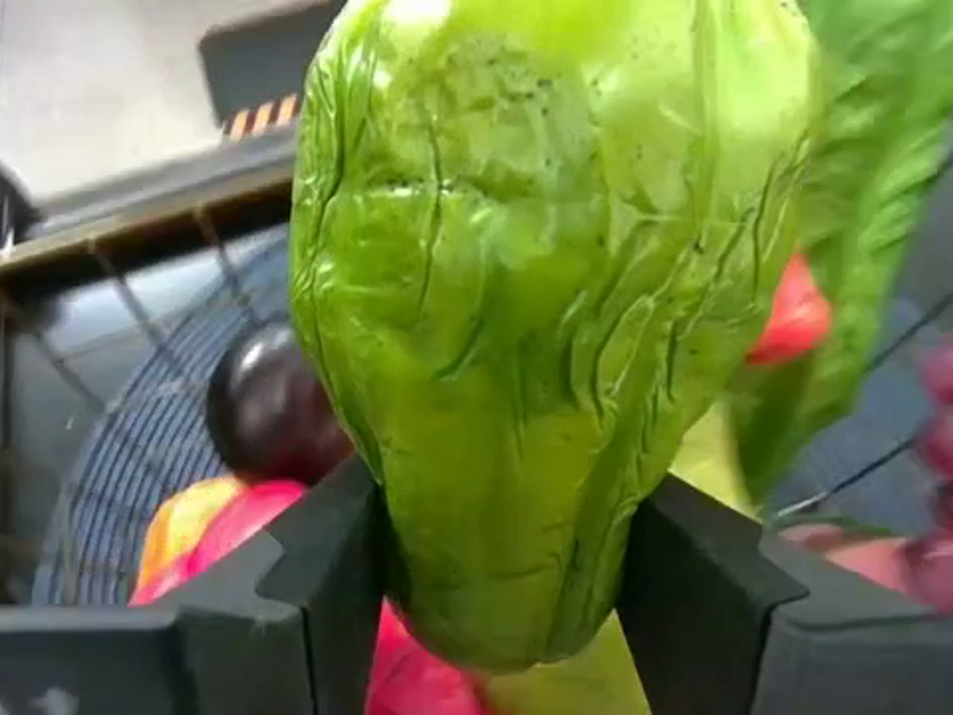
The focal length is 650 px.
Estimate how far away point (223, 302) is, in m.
0.317
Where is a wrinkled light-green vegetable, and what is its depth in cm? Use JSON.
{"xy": [550, 157], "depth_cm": 6.5}
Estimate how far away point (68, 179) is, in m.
1.629
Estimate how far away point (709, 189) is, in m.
0.067
